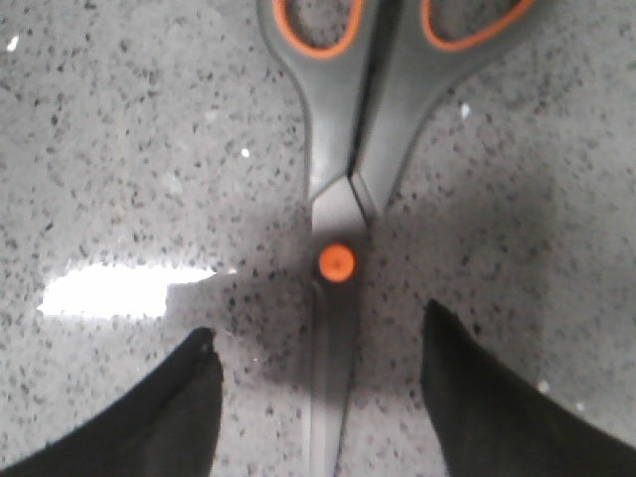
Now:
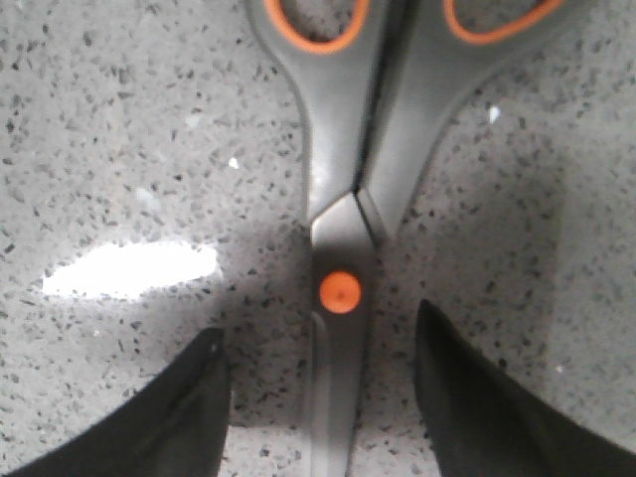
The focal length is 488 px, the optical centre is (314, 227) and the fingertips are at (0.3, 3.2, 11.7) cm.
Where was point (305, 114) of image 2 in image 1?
[307, 110]
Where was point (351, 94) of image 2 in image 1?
[345, 93]
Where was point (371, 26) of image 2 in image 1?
[361, 36]
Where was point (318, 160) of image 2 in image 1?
[318, 148]
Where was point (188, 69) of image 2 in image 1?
[208, 71]
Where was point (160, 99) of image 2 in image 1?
[184, 97]
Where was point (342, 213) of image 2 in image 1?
[338, 194]
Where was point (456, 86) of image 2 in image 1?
[432, 86]
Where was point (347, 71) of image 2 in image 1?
[342, 73]
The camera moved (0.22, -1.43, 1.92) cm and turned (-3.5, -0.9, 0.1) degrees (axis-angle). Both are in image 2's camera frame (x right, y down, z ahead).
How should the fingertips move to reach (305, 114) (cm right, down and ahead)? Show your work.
Match in image 1: (307, 110)
Lens distortion: small
Without the rotation = (307, 110) rotated by (3.5, 0.9, -0.1) degrees = (314, 78)
Disparity in y = 78 - 114 = -36 px
Pixels from centre = 78 - 227 = -149 px
Depth = (focal length · move down - pixels from centre · move ahead) / disparity = (488 · (-1.43) - (-149) · 1.92) / (-36) = (-697.84 - (-286.08)) / (-36) = -411.76 / (-36) = 11.4 cm
Right of the camera = (x - centre x) · depth / focal length = (305 - 314) · 11.4 / 488 = -0.2 cm
Down from the camera = (y - centre y) · depth / focal length = (114 - 227) · 11.4 / 488 = -2.6 cm
Offset = (right, down, depth) - fingertips = (-0.2, -2.6, 11.4) - (0.3, 3.2, 11.7) = (-0.5, -5.8, -0.3) cm
Would the fingertips close on that exact spot? no
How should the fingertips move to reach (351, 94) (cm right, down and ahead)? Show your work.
Match in image 1: (345, 93)
Lens distortion: small
Without the rotation = (345, 93) rotated by (3.5, 0.9, -0.1) degrees = (353, 60)
Disparity in y = 60 - 94 = -34 px
Pixels from centre = 60 - 227 = -167 px
Depth = (focal length · move down - pixels from centre · move ahead) / disparity = (488 · (-1.43) - (-167) · 1.92) / (-34) = (-697.84 - (-320.64)) / (-34) = -377.2 / (-34) = 11.1 cm
Right of the camera = (x - centre x) · depth / focal length = (351 - 314) · 11.1 / 488 = 0.8 cm
Down from the camera = (y - centre y) · depth / focal length = (94 - 227) · 11.1 / 488 = -3.0 cm
Offset = (right, down, depth) - fingertips = (0.8, -3.0, 11.1) - (0.3, 3.2, 11.7) = (0.5, -6.2, -0.6) cm
Would the fingertips close on that exact spot? no
